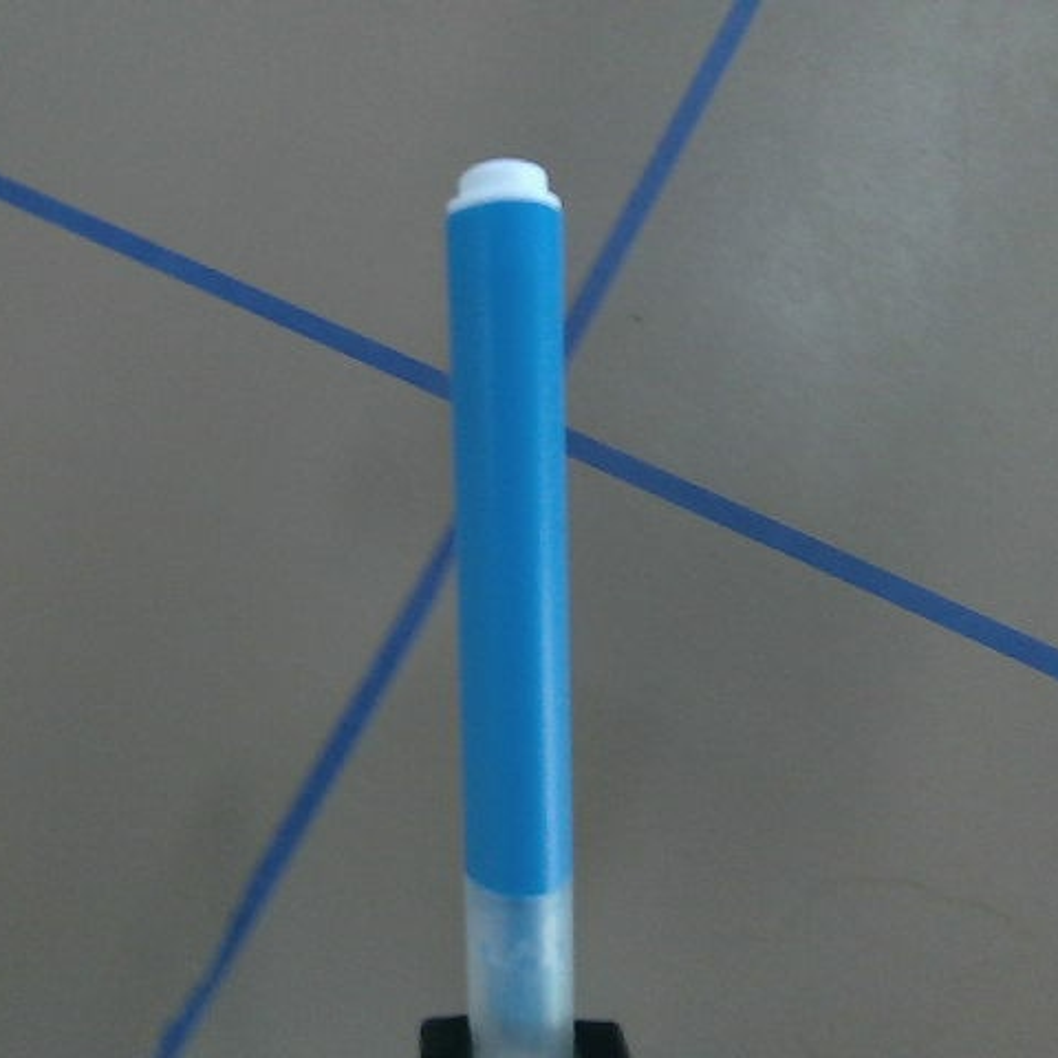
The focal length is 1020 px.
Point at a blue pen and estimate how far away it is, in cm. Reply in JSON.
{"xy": [503, 214], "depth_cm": 13.2}
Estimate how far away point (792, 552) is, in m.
0.380
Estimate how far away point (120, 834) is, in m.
0.379
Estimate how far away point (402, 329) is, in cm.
40.4
